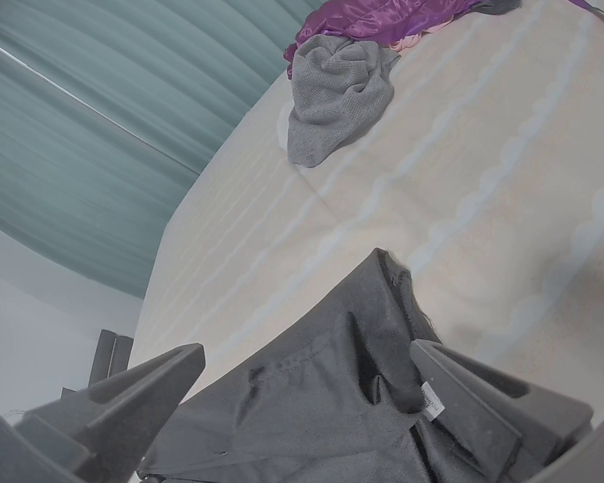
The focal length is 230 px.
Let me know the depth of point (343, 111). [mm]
approximately 244 millimetres

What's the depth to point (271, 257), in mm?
approximately 292 millimetres

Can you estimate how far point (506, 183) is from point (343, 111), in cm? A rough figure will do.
approximately 19 centimetres

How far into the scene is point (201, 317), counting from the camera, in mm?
approximately 370 millimetres

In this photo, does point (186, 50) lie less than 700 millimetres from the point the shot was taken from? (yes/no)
no

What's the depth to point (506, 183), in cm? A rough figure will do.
approximately 12 centimetres

